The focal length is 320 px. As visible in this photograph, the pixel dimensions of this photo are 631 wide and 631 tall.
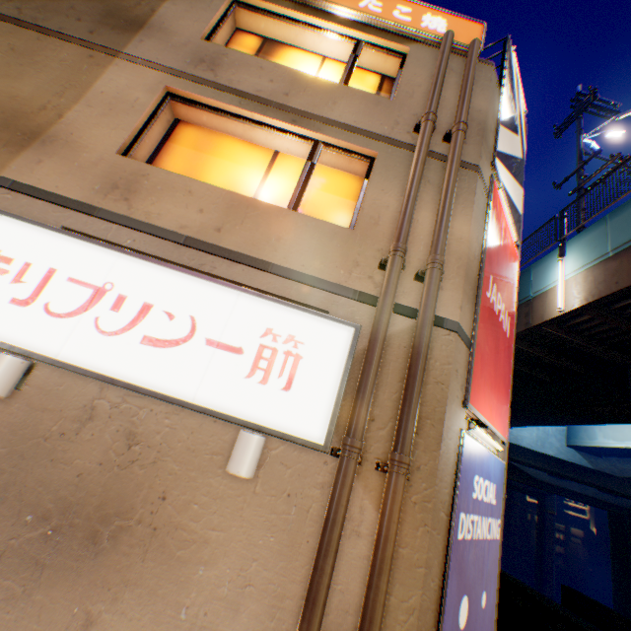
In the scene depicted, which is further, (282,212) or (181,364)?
(282,212)

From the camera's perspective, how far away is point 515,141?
781 centimetres

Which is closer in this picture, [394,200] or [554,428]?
[394,200]

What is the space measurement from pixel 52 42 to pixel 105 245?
442 cm

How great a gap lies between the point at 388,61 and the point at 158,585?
9263 mm

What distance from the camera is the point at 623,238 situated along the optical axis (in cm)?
812

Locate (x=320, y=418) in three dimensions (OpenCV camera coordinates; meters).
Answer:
(0.06, 1.14, 3.49)

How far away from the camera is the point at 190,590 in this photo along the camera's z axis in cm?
304

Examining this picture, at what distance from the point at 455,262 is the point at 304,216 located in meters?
2.34

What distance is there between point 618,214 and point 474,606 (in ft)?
32.5

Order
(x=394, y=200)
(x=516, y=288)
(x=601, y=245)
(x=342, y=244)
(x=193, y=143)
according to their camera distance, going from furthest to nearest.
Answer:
(x=601, y=245)
(x=516, y=288)
(x=193, y=143)
(x=394, y=200)
(x=342, y=244)

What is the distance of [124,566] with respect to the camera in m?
3.05

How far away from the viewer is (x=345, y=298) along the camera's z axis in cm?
429

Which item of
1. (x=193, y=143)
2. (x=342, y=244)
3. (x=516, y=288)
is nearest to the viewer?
(x=342, y=244)

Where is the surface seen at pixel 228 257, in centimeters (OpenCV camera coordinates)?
(-119, -79, 431)

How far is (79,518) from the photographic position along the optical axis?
3.14 meters

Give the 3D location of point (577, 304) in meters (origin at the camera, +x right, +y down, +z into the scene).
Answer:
(7.43, -0.32, 8.96)

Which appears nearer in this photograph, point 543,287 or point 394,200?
point 394,200

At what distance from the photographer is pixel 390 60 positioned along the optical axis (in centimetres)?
664

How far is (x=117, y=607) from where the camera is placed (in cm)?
294

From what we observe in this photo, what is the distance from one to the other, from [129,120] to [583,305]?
448 inches

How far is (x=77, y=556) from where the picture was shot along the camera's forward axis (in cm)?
304

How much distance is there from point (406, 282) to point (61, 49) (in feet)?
22.7
